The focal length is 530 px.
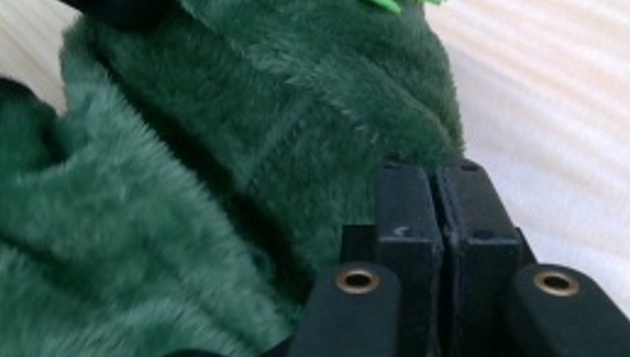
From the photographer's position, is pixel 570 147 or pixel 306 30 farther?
pixel 570 147

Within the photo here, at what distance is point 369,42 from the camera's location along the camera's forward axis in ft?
0.311

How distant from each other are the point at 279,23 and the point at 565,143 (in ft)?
0.382

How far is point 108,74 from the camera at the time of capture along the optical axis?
0.148 meters

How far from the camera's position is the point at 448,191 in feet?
0.283

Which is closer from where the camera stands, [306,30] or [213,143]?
[306,30]

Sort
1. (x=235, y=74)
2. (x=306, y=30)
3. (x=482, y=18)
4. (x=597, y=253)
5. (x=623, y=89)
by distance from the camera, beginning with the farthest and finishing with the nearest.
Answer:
(x=482, y=18) > (x=623, y=89) > (x=597, y=253) > (x=235, y=74) > (x=306, y=30)

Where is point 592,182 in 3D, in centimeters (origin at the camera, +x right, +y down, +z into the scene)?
(8.7, 0.1, 15.8)

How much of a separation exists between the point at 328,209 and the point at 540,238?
0.079 m

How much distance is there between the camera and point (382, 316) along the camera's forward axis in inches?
2.43

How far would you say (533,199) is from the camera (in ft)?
0.521

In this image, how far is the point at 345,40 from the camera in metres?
0.094

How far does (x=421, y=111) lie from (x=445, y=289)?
3.3 centimetres

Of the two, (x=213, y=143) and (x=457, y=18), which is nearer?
(x=213, y=143)

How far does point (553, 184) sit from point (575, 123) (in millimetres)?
26

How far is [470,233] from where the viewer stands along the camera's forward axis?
0.237 feet

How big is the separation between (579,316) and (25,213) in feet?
0.350

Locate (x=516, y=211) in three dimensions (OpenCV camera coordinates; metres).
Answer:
(0.062, 0.010, 0.158)

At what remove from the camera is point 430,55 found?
4.22 inches

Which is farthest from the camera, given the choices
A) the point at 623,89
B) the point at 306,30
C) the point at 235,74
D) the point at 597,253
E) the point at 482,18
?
the point at 482,18

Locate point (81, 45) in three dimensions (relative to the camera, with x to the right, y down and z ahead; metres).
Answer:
(-0.065, -0.038, 0.156)

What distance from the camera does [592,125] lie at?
168mm
